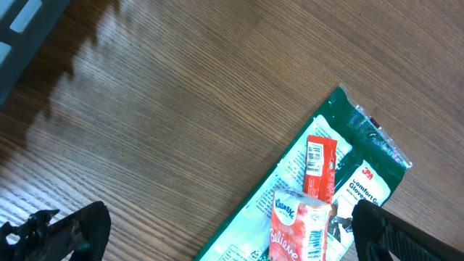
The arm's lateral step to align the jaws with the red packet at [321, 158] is 8.7 cm right.
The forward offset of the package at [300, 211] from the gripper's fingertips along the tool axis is 7.1 cm.
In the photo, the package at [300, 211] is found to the right of the gripper.
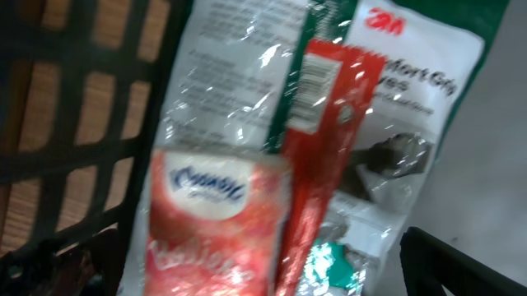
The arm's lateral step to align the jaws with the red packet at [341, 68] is 3.4 cm right.
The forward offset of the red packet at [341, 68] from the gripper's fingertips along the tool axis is 4.9 cm.
